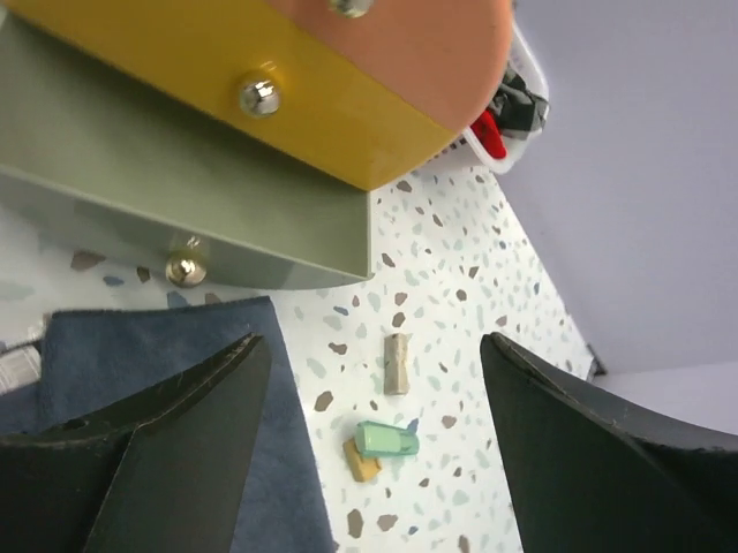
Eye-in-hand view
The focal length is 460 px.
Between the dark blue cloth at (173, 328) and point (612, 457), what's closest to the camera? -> When the dark blue cloth at (173, 328) and point (612, 457) are compared by distance to the camera, the closer is point (612, 457).
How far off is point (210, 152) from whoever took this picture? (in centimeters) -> In camera coordinates, point (210, 152) has a depth of 31.3 cm.
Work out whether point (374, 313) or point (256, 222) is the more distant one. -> Ranking point (374, 313) and point (256, 222) by depth, the farther comes out as point (374, 313).
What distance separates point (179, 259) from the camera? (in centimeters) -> In camera coordinates, point (179, 259) has a depth of 24.9 cm.
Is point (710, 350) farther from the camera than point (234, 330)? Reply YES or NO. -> YES.
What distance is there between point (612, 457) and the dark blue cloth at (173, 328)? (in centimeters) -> Measured point to point, point (612, 457) and the dark blue cloth at (173, 328) are 27.5 cm apart.
